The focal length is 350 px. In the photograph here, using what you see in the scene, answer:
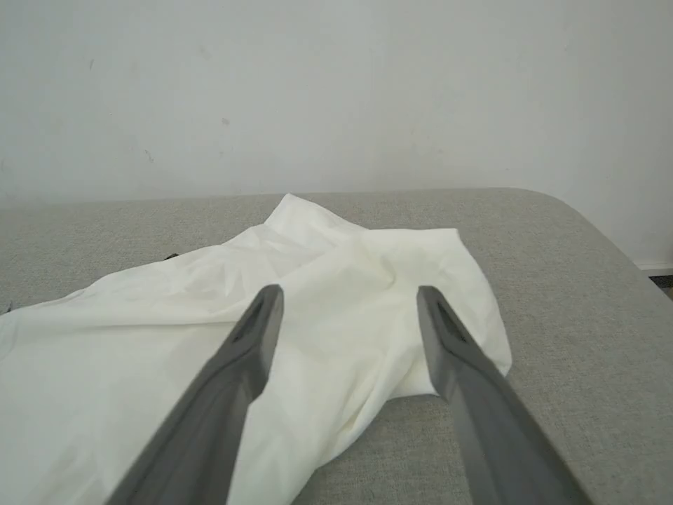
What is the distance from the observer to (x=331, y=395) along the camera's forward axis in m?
0.189

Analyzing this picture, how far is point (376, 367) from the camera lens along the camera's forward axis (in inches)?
7.92

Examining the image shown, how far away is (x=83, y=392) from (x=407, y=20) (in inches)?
18.99

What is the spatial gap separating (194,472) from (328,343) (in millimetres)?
159

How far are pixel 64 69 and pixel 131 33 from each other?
0.357 feet

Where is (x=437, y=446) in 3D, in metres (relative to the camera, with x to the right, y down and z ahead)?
(0.055, 0.107, 0.186)

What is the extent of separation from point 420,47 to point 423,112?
0.283ft

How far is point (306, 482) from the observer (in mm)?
175

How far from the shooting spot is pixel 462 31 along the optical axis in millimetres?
423

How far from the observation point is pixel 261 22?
41.4 cm

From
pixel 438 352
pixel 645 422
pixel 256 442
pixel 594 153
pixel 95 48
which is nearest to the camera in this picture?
pixel 438 352

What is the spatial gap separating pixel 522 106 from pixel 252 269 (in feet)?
1.513

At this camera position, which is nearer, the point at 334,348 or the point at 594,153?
the point at 334,348

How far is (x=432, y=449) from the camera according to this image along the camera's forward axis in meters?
0.185

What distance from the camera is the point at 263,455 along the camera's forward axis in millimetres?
168

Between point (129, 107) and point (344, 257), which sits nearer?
point (344, 257)

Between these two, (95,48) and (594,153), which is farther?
(594,153)

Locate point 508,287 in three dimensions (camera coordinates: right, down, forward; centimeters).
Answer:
(14.5, 2.9, 28.4)

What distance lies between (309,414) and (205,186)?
1.529 feet

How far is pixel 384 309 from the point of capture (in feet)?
0.736

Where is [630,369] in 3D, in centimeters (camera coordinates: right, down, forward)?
(20.5, 8.2, 22.7)

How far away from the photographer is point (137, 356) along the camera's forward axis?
8.09 inches

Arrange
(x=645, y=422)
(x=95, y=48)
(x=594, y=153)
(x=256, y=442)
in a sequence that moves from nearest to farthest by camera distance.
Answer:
(x=256, y=442) < (x=645, y=422) < (x=95, y=48) < (x=594, y=153)
